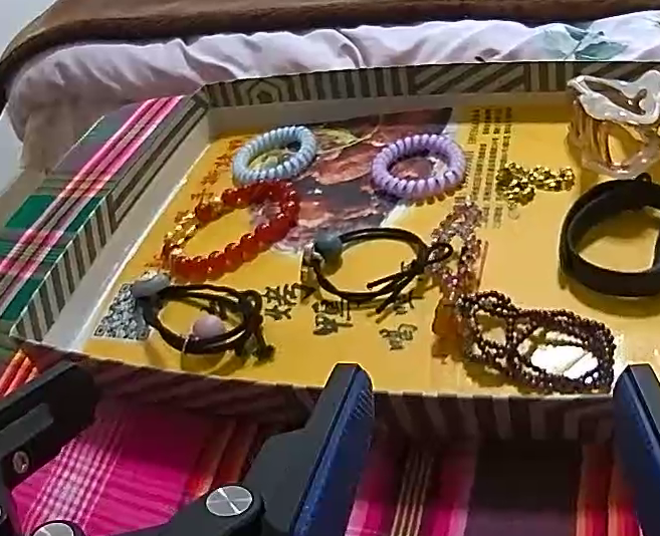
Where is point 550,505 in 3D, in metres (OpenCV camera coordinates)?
(0.069, 0.080, 0.185)

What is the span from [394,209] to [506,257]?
0.068 m

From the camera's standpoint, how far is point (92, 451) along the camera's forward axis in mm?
251

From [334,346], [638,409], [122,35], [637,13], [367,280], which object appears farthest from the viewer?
[122,35]

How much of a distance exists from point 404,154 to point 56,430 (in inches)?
9.95

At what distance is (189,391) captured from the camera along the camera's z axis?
0.233 metres

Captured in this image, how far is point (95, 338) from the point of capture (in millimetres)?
301

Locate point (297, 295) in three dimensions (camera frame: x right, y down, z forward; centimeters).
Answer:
(-1.5, 1.3, 28.3)

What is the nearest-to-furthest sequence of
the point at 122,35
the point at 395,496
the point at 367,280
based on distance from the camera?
the point at 395,496, the point at 367,280, the point at 122,35

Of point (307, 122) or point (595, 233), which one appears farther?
point (307, 122)

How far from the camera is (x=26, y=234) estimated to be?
1.314ft

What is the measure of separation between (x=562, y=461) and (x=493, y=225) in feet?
0.412

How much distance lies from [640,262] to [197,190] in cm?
25.8

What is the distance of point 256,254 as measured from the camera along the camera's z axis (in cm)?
31.1

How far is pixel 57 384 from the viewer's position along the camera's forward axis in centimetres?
14.7

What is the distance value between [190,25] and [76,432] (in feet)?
2.177

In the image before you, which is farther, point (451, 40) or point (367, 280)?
point (451, 40)

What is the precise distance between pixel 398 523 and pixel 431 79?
10.41 inches

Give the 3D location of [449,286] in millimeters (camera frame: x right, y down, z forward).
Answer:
(51, 8, 262)

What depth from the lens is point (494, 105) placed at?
0.357 meters

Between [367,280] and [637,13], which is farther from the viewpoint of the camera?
[637,13]

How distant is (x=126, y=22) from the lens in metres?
0.727

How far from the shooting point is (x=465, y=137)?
34.9 cm
